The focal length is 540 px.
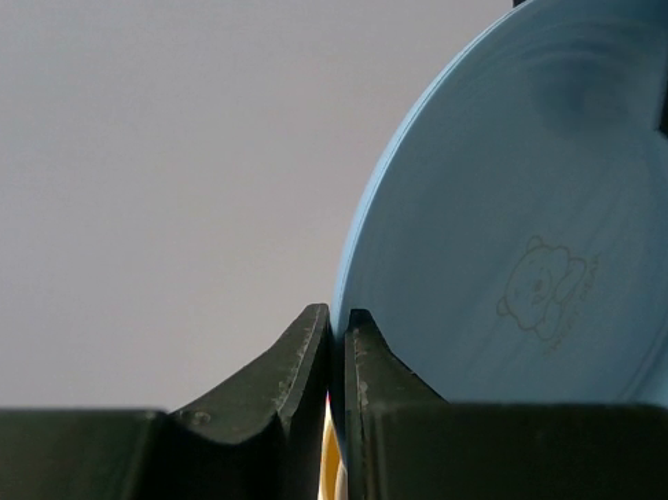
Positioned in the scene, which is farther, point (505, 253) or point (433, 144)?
point (505, 253)

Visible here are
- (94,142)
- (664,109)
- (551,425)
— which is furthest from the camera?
(94,142)

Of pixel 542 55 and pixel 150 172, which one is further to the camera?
pixel 150 172

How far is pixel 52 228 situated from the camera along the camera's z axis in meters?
0.638

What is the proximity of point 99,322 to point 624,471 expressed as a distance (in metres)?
0.716

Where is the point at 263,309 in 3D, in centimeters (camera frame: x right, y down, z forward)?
(-9.5, 8.1, 73.6)

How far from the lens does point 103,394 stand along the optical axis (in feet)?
2.266

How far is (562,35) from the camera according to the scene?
0.147 m

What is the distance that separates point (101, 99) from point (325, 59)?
0.276 meters

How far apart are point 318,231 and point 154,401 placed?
0.312 m

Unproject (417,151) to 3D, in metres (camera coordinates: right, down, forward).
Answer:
(0.022, -0.026, 0.141)

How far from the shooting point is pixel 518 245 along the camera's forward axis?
0.171 meters

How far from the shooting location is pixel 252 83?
0.676 m

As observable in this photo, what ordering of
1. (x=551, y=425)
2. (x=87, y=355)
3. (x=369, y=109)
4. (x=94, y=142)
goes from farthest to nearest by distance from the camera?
(x=369, y=109) → (x=87, y=355) → (x=94, y=142) → (x=551, y=425)

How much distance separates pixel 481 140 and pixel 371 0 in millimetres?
626

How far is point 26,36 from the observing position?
58.8 cm

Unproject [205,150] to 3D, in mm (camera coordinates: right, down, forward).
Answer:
(-158, -123, 674)

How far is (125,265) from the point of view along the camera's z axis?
26.39 inches

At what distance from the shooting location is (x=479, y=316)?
174mm

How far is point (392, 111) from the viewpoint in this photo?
740 mm

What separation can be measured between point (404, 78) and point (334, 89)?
0.337 feet

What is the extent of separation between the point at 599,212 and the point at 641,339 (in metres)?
0.063

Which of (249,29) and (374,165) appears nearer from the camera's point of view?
(249,29)
